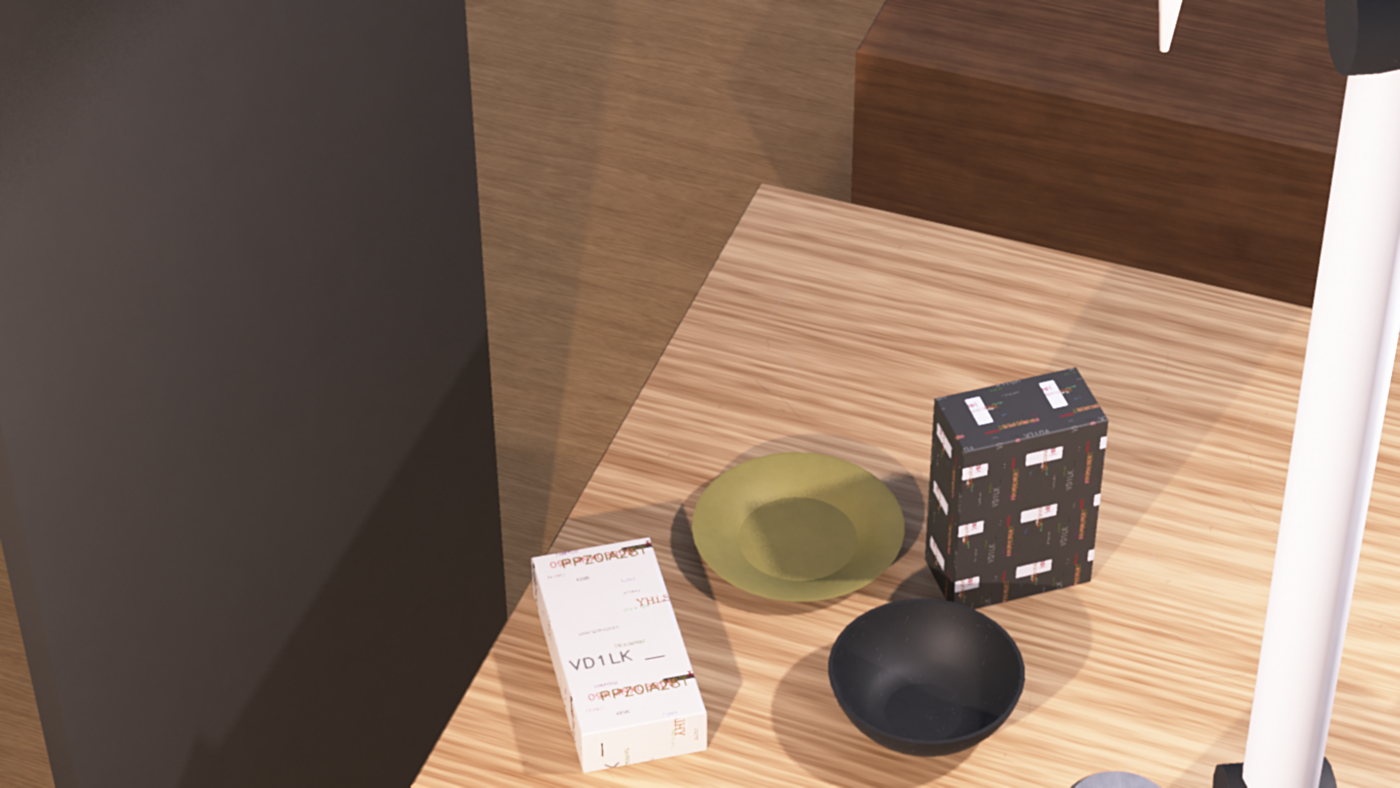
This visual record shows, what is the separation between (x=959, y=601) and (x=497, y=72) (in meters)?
1.971

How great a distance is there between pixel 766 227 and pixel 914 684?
1.684 feet

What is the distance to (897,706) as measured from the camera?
2.159 metres

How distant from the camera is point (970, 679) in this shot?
216.9cm

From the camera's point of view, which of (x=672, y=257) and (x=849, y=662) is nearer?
(x=849, y=662)

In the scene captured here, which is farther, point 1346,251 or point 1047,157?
point 1047,157

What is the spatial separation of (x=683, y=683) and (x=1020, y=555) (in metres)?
0.263

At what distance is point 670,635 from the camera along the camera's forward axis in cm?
216.2

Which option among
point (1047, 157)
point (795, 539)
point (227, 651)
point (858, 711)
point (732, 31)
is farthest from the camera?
point (732, 31)

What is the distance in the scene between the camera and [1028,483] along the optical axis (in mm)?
2162

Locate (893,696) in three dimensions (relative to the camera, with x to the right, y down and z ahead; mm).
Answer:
(133, 208, 2166)

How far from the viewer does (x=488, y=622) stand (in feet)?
9.970

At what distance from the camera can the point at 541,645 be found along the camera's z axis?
2209 mm

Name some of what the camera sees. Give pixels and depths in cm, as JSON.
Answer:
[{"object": "plate", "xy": [798, 526], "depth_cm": 228.9}, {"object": "bowl", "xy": [926, 676], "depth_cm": 217.8}]

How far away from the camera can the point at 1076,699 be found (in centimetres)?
216.8

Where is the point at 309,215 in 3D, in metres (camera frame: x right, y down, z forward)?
(-0.298, -0.136, 2.396)

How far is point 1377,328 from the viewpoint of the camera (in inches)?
66.40

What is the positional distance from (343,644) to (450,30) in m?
0.531
